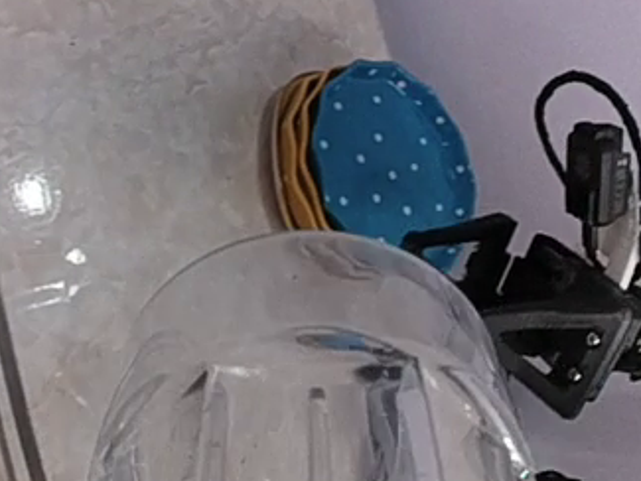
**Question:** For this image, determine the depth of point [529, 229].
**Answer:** approx. 79.5 cm

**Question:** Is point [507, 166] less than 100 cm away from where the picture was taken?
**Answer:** yes

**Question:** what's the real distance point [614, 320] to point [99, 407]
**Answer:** approx. 30.7 cm

